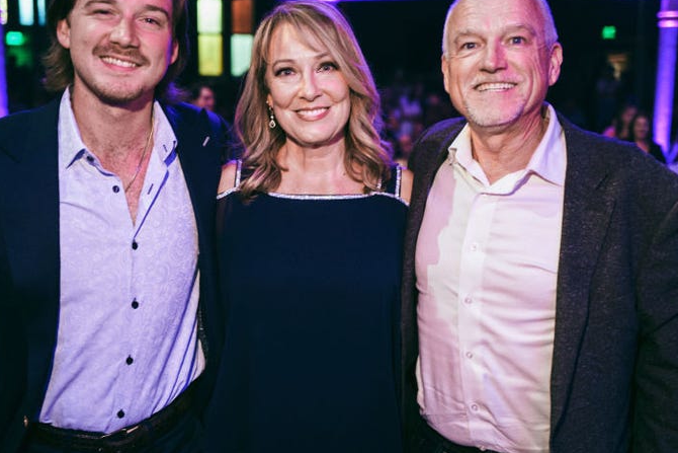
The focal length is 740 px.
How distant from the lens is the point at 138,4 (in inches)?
72.0

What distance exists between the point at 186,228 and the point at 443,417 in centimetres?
79

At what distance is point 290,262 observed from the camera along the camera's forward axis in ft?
6.05

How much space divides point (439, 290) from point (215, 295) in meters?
0.57

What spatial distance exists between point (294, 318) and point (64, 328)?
1.83 ft

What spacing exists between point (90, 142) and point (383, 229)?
784mm

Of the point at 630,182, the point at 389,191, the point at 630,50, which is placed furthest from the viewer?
the point at 630,50

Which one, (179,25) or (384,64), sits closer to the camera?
(179,25)

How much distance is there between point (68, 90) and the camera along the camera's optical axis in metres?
1.93

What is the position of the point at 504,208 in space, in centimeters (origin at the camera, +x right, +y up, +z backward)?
(38, 4, -172)

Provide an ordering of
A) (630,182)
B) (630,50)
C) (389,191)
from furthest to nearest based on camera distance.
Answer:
(630,50) → (389,191) → (630,182)

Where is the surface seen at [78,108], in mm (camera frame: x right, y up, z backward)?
(-677, 305, -1887)

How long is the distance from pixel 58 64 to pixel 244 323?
2.94 ft

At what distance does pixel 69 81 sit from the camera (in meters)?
2.00

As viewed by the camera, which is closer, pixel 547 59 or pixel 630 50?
pixel 547 59

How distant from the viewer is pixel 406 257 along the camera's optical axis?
6.15 feet

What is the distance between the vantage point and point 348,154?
2.06 m

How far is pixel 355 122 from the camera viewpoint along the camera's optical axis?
6.74ft

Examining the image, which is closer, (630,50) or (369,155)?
(369,155)

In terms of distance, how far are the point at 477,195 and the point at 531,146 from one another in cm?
18

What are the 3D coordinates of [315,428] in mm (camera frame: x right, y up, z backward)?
(-60, -503, -1846)

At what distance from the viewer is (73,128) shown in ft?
5.92

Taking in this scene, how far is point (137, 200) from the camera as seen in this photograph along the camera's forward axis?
1.86m
